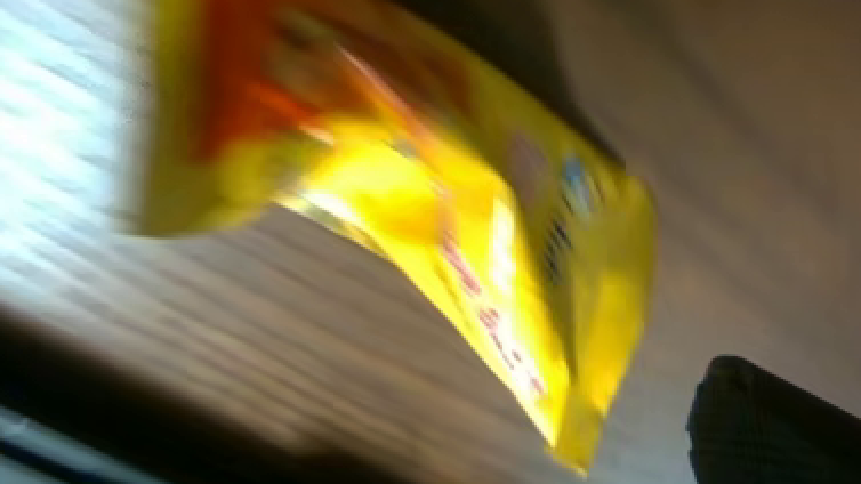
Depth aside, aligning with the yellow packet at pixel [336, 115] needs a move of 0 inches right and 1 inch up.
